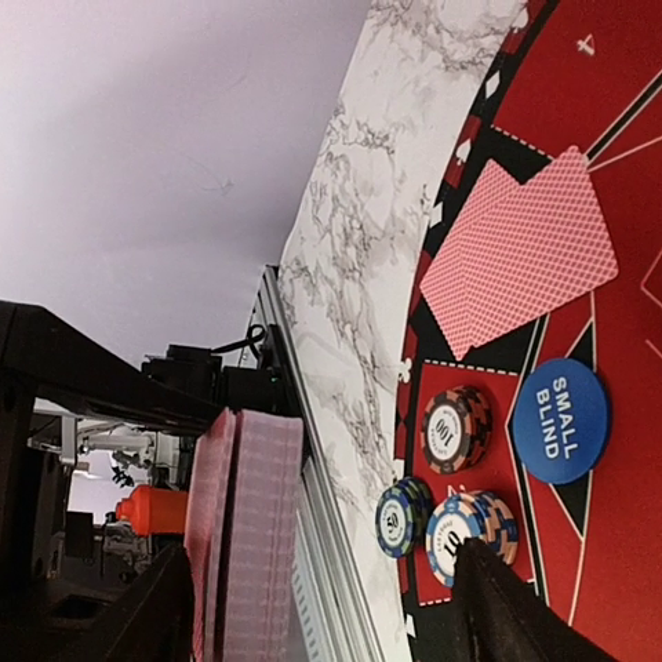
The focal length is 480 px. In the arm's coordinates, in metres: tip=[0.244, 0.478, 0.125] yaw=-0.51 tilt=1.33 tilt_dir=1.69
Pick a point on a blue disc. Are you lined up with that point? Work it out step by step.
Blue disc: pixel (562, 407)
Going straight down, the gripper lands at: (324, 568)
Offset right in the picture ≈ -0.015 m, ignoring height (the point only appears right of the landing spot because of the viewpoint)
Offset up in the picture ≈ 0.049 m
Picture right, in the arm's axes = (cos(yaw), sin(yaw)) = (cos(-0.51), sin(-0.51)) = (0.873, -0.488)
Picture up, in the arm's axes = (-sin(yaw), cos(yaw)) = (0.488, 0.873)
Move = offset right × picture right + offset up × picture up = -0.015 × (0.873, -0.488) + 0.049 × (0.488, 0.873) = (0.011, 0.050) m
New position = tip + move = (0.244, 0.478) + (0.011, 0.050) = (0.255, 0.528) m
Length of the move = √(0.011² + 0.050²) = 0.051 m
Lined up (within 0.02 m)? 0.051 ≥ 0.02, so no
